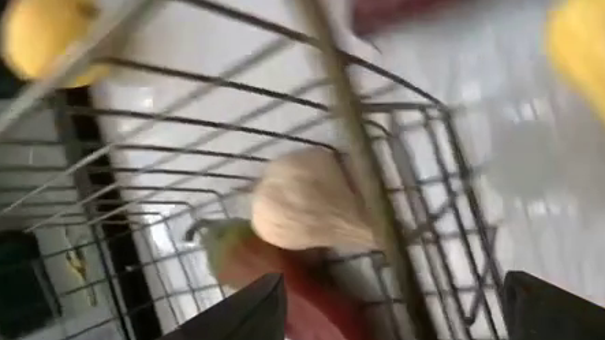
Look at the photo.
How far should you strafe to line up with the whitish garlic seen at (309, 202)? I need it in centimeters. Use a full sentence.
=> Seen from the wrist camera, the whitish garlic seen at (309, 202) is offset from the fingertips by 3.0 centimeters left.
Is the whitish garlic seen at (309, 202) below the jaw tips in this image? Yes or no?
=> No.
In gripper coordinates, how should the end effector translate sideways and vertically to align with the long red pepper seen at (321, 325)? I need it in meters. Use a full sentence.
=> In gripper coordinates, pointing the fingers straight at the long red pepper seen at (321, 325) calls for a shift of 0.025 meters left and 0.056 meters down.
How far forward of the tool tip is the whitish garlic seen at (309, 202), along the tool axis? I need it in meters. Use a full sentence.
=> The approach depth from the fingertips to the whitish garlic seen at (309, 202) is about 0.085 meters.
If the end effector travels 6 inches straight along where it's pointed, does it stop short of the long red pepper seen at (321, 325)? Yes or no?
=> No
